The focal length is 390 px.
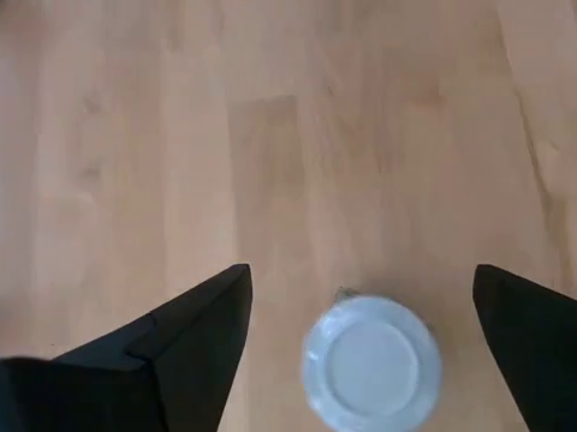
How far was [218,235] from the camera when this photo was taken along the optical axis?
0.251 metres

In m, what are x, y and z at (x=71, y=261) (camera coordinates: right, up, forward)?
(-0.141, -0.030, 0.268)

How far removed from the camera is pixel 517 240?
0.699 ft

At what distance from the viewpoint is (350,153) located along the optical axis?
0.803 feet

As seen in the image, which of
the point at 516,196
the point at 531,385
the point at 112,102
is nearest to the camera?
the point at 531,385

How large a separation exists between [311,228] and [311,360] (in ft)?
0.404

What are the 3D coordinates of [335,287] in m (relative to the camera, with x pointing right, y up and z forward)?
(0.029, -0.042, 0.230)

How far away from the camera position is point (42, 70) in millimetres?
305

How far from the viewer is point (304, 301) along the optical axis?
0.760 ft

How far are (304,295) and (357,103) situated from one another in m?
0.127

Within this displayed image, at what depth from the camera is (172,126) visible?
0.899 ft

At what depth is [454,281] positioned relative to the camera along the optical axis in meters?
0.216

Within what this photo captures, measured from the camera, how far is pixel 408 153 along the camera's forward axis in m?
0.237

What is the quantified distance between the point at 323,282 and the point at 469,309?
8.5cm

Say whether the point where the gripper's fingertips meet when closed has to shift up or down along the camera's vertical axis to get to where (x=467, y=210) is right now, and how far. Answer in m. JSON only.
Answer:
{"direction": "up", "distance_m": 0.024}

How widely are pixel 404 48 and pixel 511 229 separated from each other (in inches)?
5.33

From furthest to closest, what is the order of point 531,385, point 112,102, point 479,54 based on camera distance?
point 112,102 → point 479,54 → point 531,385

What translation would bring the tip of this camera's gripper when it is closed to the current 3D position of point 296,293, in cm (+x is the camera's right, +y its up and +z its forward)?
(-1.6, -2.6, 12.6)

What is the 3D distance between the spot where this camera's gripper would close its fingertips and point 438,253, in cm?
13.2

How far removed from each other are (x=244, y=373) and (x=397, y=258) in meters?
0.112

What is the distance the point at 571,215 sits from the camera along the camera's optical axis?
21.0cm

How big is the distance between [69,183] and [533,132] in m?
0.305

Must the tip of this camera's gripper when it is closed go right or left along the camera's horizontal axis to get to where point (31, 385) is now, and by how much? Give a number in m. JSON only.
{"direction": "left", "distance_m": 0.046}

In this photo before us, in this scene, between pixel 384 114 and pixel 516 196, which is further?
pixel 384 114

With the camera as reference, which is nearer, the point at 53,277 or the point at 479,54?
the point at 479,54

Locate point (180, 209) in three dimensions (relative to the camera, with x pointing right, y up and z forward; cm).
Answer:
(-6.9, 0.4, 26.0)

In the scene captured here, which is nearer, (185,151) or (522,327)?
(522,327)
